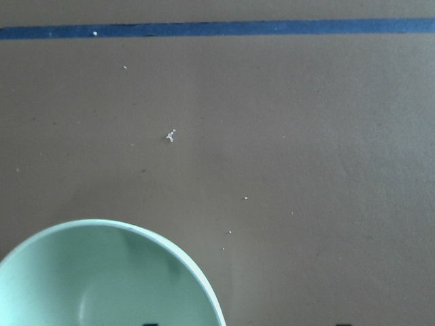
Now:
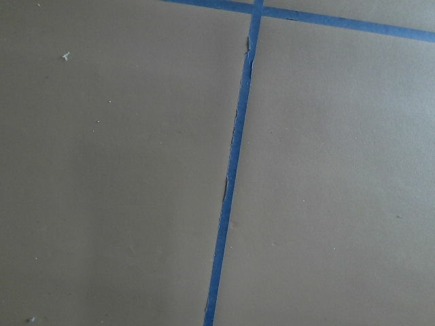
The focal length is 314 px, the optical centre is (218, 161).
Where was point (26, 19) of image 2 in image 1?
[107, 89]
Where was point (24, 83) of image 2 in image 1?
[110, 183]
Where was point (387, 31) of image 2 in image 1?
out of view
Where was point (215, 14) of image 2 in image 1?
[397, 40]
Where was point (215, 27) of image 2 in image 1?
[402, 60]
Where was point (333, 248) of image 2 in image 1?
out of view
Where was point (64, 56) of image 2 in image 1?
[169, 135]
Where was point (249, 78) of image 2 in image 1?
out of view
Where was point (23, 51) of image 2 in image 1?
[106, 136]
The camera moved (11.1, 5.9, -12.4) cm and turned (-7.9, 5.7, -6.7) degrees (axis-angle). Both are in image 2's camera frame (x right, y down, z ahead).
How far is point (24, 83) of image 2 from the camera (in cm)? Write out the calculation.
Same point in image 1: (110, 183)
Lens distortion: small
Without the rotation = (110, 183) rotated by (7.9, -5.7, 6.7) degrees = (74, 125)
Shift in x = 74 - 24 = 50 px
Pixels from centre = 74 - 218 = -144 px
Depth = (focal length × move right - pixels from centre × move ahead) / shift = (314 × 11.1 - (-144) × (-12.4)) / 50 = (3485.4 - 1785.6) / 50 = 1699.8 / 50 = 34.0 cm
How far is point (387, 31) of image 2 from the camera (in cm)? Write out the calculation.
Same point in image 1: out of view, so can't triangulate
Depth by eye ≈ 32.8 cm
